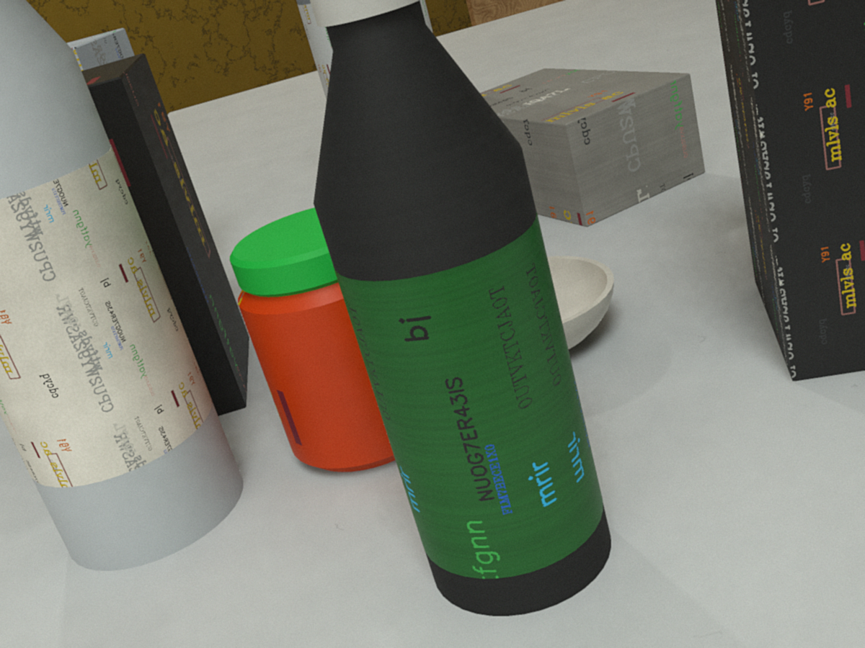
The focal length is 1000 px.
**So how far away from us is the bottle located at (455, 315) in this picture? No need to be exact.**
0.27 m.

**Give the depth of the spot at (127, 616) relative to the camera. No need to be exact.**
0.36 m.

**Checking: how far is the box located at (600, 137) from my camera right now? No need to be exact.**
0.59 m.

